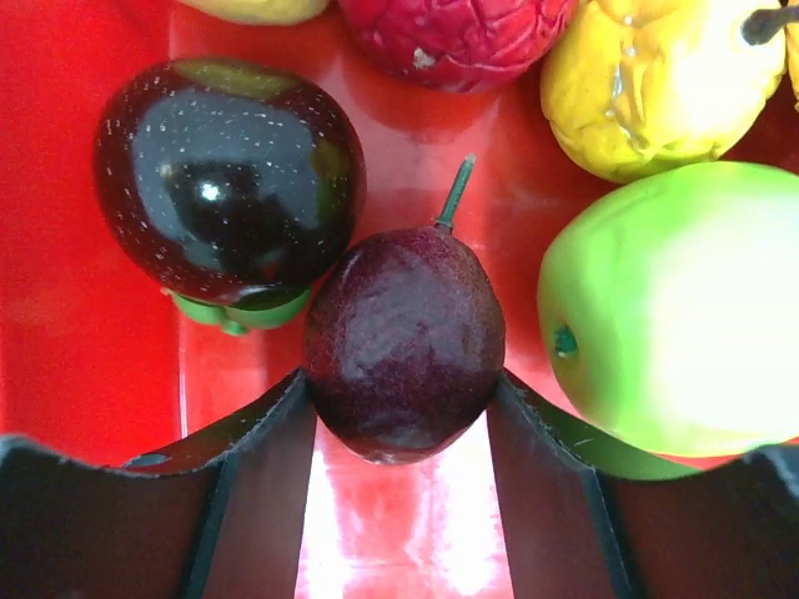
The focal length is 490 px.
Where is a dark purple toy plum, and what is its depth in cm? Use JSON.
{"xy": [406, 343], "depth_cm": 11.2}
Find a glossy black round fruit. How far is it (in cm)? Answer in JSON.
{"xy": [231, 175], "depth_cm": 10.3}
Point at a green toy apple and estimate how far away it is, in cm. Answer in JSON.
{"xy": [674, 312], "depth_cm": 10.6}
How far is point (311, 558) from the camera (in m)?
0.177
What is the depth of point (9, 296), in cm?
10.5
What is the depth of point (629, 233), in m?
0.114
